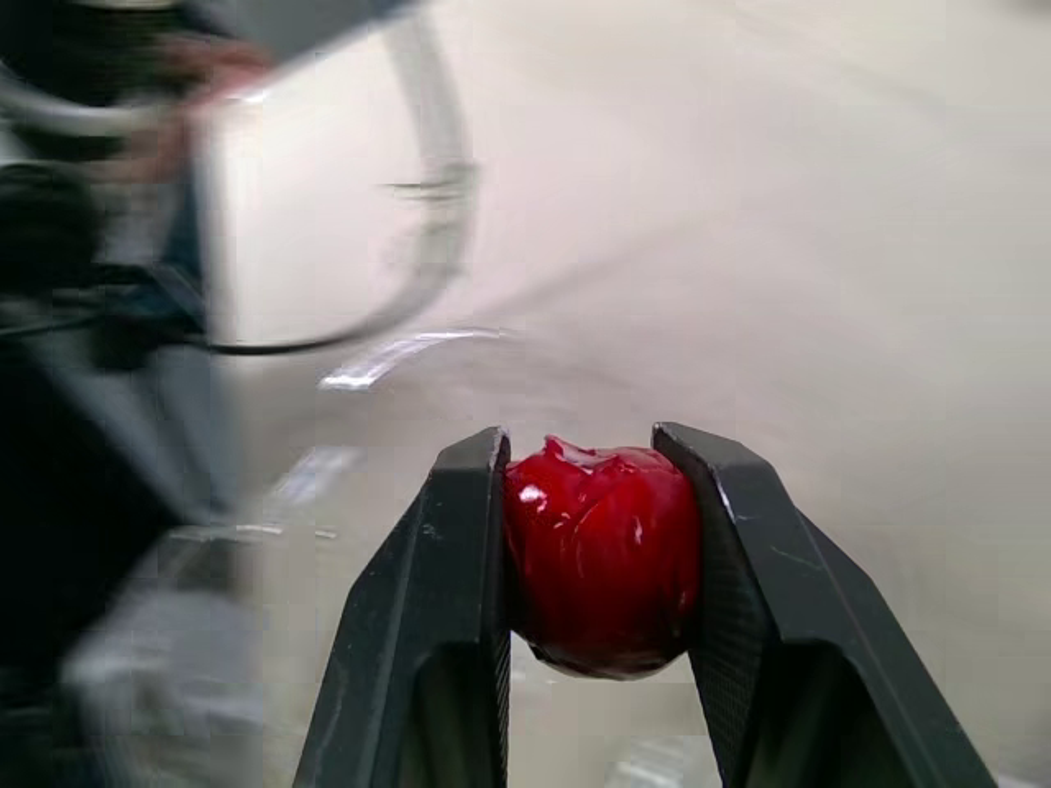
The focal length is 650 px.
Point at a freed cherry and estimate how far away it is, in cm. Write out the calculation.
Pixel: (595, 557)
Edges: (601, 448), (601, 677)
Size in pixels = 677 − 448 = 229 px
True size ≈ 2.7 cm
Distance from the camera = focal length × true size ÷ size in pixels = 650 × 2.7 ÷ 229 = 7.7 cm
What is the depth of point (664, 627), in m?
0.071
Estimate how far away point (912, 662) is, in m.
0.058
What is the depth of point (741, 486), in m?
0.072
